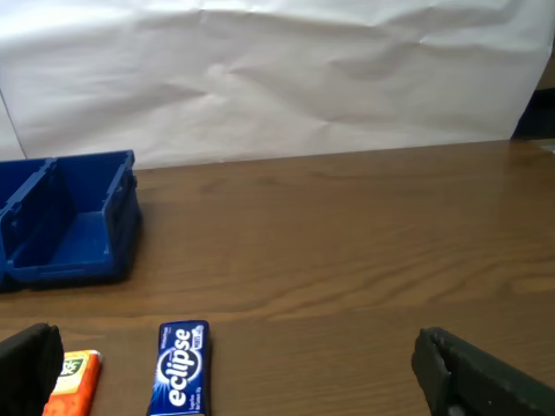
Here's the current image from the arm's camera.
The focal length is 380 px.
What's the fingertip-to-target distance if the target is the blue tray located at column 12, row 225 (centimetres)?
33.4 centimetres
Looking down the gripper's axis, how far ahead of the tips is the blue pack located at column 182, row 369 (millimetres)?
98 millimetres
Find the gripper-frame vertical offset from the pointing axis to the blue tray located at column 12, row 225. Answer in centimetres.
down by 10.6 centimetres
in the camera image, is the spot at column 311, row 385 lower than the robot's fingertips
yes
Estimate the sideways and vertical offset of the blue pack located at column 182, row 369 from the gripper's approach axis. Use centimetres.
left by 4.2 centimetres, then down by 13.8 centimetres
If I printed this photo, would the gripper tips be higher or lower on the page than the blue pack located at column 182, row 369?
higher
